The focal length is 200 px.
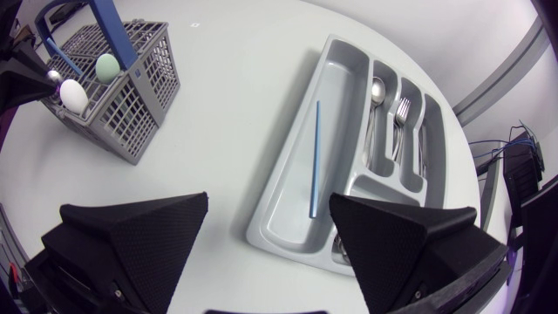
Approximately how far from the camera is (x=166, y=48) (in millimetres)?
197

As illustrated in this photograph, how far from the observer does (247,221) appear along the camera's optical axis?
0.219 m

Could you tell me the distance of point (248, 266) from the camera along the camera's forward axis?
0.197 m

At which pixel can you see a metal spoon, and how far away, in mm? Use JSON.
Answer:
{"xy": [377, 90], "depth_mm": 318}

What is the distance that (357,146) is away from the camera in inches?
8.95

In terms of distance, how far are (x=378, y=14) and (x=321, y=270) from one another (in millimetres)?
680

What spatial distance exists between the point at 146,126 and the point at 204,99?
97 millimetres

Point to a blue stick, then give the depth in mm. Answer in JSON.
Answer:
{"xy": [316, 166], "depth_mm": 256}

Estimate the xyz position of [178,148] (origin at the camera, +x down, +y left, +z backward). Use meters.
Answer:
(0.002, 0.122, -0.241)

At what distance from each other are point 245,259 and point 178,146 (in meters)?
0.166

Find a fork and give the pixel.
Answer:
(401, 108)

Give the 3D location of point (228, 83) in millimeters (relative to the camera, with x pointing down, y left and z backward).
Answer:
(-100, 66, -297)

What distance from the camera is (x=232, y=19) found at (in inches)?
14.89

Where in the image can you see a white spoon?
(72,93)

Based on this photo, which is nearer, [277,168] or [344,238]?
[344,238]

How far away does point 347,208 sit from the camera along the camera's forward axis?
8.2 centimetres

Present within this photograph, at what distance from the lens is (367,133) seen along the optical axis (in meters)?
0.287

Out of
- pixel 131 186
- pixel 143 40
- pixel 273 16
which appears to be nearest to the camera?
pixel 143 40

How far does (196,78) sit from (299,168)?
21.4 centimetres

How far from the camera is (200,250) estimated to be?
7.71 inches

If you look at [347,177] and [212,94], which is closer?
[347,177]
